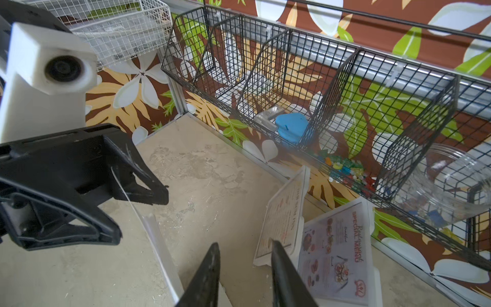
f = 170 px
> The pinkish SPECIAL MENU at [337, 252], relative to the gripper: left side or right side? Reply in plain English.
Relative to the gripper, the pinkish SPECIAL MENU at [337, 252] is on the right.
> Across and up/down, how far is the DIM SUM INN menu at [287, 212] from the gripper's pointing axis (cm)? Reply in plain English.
Aligning the claw with the DIM SUM INN menu at [287, 212] in the gripper frame takes 8.3 cm to the right and 16.5 cm down.
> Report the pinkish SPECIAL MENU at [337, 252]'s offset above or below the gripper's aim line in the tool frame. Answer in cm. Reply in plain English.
The up/down offset of the pinkish SPECIAL MENU at [337, 252] from the tool axis, in the gripper's frame, is 20.8 cm down.
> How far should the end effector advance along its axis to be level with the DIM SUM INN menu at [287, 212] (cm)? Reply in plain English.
Only counting the approach direction, the DIM SUM INN menu at [287, 212] is forward of the fingertip plane by 19.8 cm.
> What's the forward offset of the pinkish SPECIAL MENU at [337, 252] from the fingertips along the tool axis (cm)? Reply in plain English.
Along where the gripper points, the separation between its tips and the pinkish SPECIAL MENU at [337, 252] is 14.8 cm.
